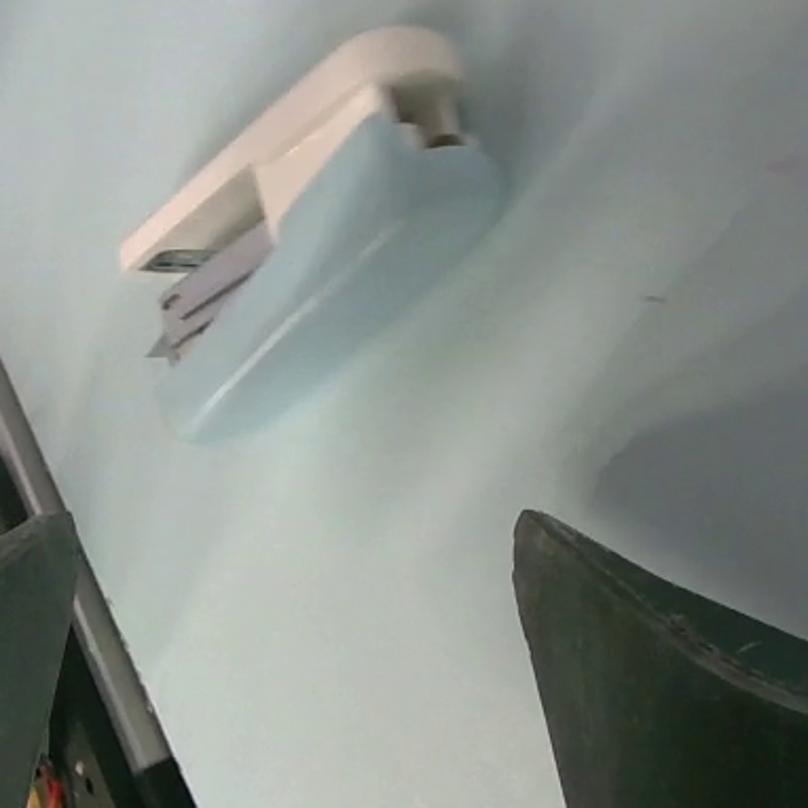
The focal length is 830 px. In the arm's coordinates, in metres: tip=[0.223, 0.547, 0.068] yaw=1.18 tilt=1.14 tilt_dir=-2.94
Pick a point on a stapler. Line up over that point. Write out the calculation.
Stapler: at (354, 193)
Where the gripper would land: (446, 511)
Gap right in the picture ≈ 0.005 m (measured in the arm's xy plane; from this camera angle, the point appears left of the landing spot)
Gap up in the picture ≈ 0.062 m
Picture right, in the arm's axes = (cos(yaw), sin(yaw)) = (cos(1.18), sin(1.18)) = (0.381, 0.925)
Picture up, in the arm's axes = (-sin(yaw), cos(yaw)) = (-0.925, 0.381)
Move = gap right × picture right + gap up × picture up = 0.005 × (0.381, 0.925) + 0.062 × (-0.925, 0.381) = (-0.055, 0.028) m
Goal = tip + move = (0.223, 0.547) + (-0.055, 0.028) = (0.168, 0.575) m
Distance to move = √((-0.055)² + 0.028²) = 0.062 m
Lined up before the move (within 0.02 m)? 0.062 ≥ 0.02, so no
